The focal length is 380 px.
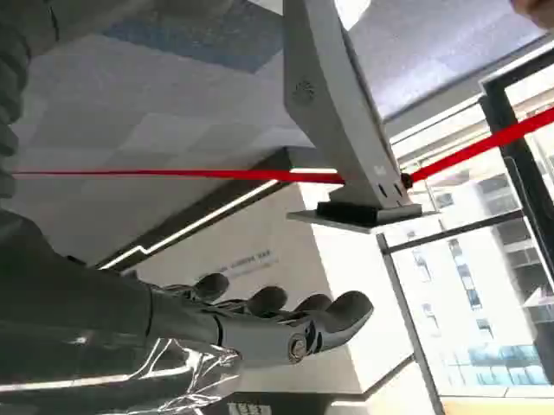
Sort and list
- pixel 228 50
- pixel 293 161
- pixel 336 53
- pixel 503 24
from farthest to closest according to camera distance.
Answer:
pixel 293 161
pixel 503 24
pixel 228 50
pixel 336 53

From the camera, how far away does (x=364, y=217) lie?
3.552ft

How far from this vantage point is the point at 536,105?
3015 millimetres

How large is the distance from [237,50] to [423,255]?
2679 mm

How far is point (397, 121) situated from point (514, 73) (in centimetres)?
96.5

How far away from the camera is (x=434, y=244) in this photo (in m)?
3.541

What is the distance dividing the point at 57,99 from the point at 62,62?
0.278 meters

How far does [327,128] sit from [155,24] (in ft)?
2.777

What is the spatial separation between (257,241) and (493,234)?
2071 millimetres

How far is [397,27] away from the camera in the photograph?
2.047 meters

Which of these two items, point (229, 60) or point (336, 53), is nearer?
point (336, 53)

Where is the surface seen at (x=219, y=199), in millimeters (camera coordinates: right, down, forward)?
(-599, -84, 3878)

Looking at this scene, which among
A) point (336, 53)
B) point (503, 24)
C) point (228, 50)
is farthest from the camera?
point (503, 24)

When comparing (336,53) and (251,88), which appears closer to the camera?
(336,53)

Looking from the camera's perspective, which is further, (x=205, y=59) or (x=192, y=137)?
(x=192, y=137)

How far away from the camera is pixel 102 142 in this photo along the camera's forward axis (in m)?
2.278

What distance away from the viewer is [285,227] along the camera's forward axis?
10.926ft

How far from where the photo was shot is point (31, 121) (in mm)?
1850

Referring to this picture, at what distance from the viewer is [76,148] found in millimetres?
2239

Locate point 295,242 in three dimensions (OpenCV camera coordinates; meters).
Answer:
(0.158, 0.303, 3.236)

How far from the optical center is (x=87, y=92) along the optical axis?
5.790 feet

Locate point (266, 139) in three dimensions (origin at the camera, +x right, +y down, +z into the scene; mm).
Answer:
(-89, -547, 3029)

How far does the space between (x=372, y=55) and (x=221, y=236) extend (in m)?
2.313
